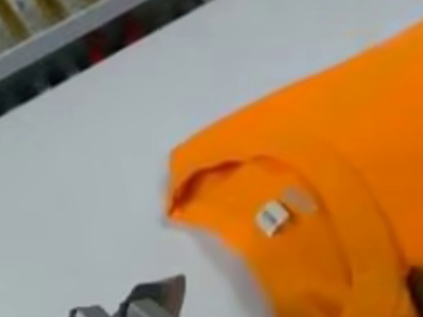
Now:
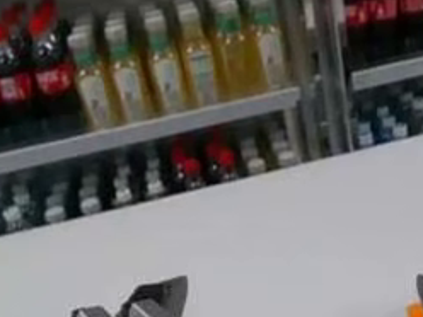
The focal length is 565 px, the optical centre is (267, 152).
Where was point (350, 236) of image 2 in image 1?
[281, 54]
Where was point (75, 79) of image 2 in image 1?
out of view
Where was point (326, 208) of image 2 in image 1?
[250, 37]
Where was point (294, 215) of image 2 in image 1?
[217, 54]
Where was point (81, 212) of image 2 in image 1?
hidden
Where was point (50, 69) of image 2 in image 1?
out of view
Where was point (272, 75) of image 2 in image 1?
out of view
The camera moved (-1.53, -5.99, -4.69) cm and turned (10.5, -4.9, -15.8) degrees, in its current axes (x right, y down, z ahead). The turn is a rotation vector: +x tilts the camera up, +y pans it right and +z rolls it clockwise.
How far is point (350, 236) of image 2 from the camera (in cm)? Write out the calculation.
Same point in image 1: (281, 54)
Lens distortion: small
With the camera's turn undone = (281, 54) rotated by (-10.5, 4.9, 15.8) degrees = (340, 171)
Parallax in y = 171 - 236 = -65 px
Pixels from centre = 171 - 152 = 19 px
Depth = (focal length * move down - pixels from centre * move ahead) / parallax = (565 * (-5.99) - 19 * (-4.69)) / (-65) = (-3384.35 - (-89.11)) / (-65) = -3295.24 / (-65) = 50.7 cm
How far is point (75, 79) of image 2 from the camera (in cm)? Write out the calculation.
Same point in image 1: out of view, so can't triangulate
Depth by eye ≈ 109.0 cm
